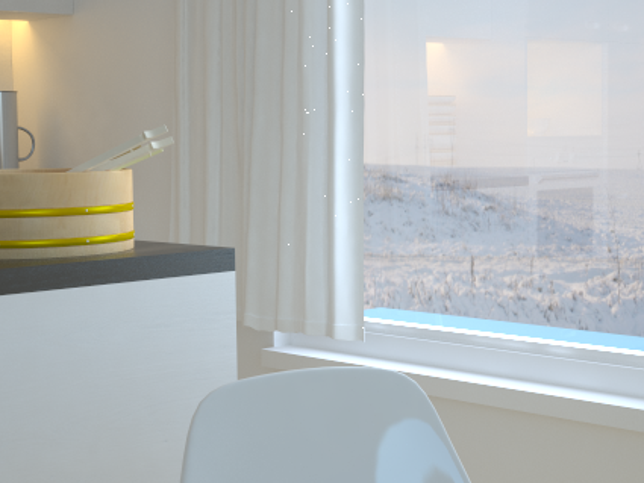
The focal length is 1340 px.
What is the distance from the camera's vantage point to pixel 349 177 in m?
3.46

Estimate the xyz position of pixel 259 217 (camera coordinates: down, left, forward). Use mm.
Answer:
(-65, 168, 3615)

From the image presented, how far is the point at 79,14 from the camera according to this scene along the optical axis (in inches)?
172

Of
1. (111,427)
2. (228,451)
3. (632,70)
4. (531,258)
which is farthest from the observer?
(531,258)

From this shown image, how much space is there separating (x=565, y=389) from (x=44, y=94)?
2252mm

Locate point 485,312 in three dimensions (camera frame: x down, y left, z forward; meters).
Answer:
(0.18, -0.41, 3.36)

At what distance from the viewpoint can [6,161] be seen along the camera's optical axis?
4.41m

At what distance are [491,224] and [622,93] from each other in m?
0.49

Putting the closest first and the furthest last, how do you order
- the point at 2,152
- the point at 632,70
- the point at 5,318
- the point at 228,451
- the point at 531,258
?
the point at 228,451 → the point at 5,318 → the point at 632,70 → the point at 531,258 → the point at 2,152

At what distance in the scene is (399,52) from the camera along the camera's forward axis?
3.51m

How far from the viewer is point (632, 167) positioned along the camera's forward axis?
3029 mm

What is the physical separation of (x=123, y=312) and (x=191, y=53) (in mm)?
1853

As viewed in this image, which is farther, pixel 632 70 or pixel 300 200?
pixel 300 200

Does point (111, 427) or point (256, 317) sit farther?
point (256, 317)

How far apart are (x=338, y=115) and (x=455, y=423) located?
2.73 ft

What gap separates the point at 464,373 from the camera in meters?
3.34

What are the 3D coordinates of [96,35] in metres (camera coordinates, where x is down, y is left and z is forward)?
(-0.67, 0.73, 4.32)

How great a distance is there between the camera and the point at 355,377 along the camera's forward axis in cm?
140

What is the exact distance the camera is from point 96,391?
2119 millimetres

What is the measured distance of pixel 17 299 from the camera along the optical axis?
201cm

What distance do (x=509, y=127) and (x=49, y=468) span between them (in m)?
1.62

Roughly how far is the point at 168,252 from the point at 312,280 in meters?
1.29

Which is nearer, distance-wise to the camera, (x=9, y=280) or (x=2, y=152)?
(x=9, y=280)
